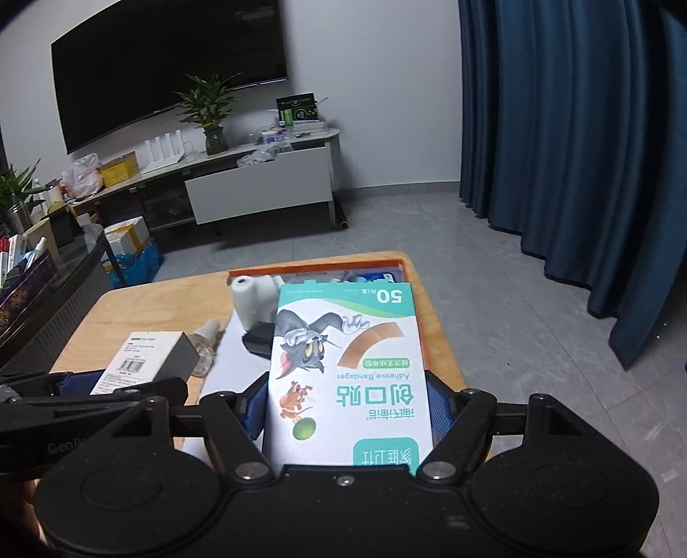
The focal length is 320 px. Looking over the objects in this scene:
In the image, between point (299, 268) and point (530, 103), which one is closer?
point (299, 268)

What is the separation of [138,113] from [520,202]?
1.93 metres

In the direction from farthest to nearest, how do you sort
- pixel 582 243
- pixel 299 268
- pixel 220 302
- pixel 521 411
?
pixel 582 243 → pixel 220 302 → pixel 299 268 → pixel 521 411

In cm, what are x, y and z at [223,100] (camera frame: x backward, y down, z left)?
(-114.4, -89.7, 54.9)

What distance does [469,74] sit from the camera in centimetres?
115.1

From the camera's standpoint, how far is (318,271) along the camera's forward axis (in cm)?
38.8

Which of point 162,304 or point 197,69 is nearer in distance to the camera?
point 162,304

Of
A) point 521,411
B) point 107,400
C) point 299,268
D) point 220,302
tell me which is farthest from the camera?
point 220,302

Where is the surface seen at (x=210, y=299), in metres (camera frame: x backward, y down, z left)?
(-0.440, -0.003, 0.201)

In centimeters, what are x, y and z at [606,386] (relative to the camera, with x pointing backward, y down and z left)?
(-61.9, 22.6, -68.8)

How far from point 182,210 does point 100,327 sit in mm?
1119

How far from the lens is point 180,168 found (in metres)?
1.17

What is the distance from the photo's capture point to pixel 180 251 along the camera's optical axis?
4.754 ft

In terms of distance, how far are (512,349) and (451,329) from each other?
19.0 cm

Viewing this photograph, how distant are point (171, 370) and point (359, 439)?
0.13 metres

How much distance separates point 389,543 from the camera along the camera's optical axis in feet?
0.13

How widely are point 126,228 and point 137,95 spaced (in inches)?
29.90

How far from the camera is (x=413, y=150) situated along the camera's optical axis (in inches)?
62.12

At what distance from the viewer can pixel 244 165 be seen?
1148 mm

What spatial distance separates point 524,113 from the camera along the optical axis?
0.97 metres

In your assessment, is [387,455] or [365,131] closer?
[387,455]

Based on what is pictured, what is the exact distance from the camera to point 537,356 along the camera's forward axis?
750 mm

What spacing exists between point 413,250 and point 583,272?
68.5 centimetres
